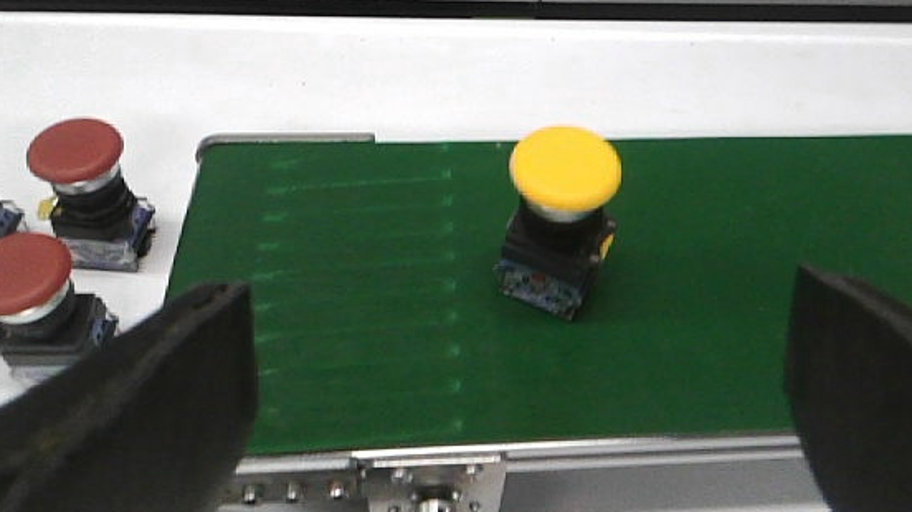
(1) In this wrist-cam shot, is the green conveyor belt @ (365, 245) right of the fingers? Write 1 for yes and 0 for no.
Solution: 0
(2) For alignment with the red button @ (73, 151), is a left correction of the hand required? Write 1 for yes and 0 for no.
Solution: 1
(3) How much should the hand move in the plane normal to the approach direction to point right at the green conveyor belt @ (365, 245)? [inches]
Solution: left 2.4; down 3.4
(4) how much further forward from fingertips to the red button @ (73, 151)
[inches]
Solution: 9.3
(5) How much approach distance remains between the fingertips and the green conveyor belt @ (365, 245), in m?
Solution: 0.210
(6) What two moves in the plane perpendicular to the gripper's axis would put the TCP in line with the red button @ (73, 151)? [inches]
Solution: left 7.5; down 2.1
